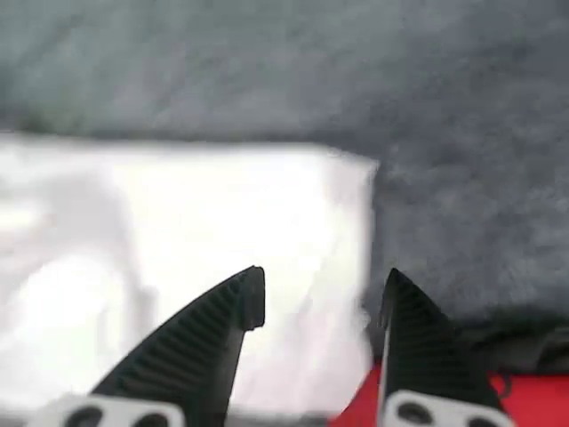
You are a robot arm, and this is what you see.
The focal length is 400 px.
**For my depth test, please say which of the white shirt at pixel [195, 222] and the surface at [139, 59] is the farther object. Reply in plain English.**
The white shirt at pixel [195, 222], by depth.

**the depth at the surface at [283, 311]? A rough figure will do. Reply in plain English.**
The surface at [283, 311] sits about 20 centimetres away.

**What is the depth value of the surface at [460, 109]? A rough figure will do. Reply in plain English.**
The surface at [460, 109] sits about 16 centimetres away.

